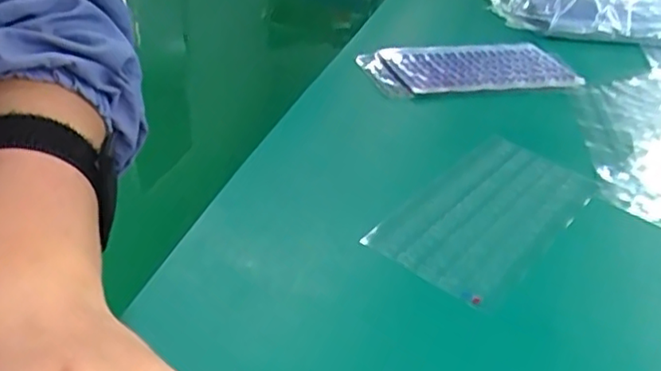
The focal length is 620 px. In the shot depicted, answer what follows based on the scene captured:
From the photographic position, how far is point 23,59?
24.3 centimetres

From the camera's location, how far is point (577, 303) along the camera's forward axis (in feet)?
0.85

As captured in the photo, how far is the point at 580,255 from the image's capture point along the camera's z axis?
0.28 meters

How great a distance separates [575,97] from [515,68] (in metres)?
0.05

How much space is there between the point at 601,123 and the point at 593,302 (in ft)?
0.56

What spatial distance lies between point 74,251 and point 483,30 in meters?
0.43

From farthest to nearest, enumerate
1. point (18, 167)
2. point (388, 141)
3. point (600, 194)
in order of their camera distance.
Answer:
point (388, 141) → point (600, 194) → point (18, 167)

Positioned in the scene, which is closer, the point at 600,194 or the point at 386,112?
the point at 600,194

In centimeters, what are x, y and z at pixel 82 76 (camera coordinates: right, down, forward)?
(-10.6, -4.6, 26.3)

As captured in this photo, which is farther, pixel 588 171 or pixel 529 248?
pixel 588 171

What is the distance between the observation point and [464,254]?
27.5 centimetres

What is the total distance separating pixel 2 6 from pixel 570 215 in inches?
10.55

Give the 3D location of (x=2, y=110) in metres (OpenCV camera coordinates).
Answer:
(-0.126, -0.029, 0.237)

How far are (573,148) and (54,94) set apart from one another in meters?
0.28

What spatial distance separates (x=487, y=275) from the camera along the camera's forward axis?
0.27 meters

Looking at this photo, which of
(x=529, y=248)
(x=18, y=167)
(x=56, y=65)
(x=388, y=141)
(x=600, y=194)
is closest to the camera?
(x=18, y=167)

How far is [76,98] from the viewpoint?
0.856 feet

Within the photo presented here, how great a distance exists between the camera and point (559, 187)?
0.32 metres

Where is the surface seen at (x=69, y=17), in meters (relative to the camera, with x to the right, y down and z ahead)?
(-0.110, -0.071, 0.261)

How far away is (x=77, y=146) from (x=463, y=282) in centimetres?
16.6

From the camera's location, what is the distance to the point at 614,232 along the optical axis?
296 millimetres

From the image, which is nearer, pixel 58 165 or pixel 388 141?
pixel 58 165

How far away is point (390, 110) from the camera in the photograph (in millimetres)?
374
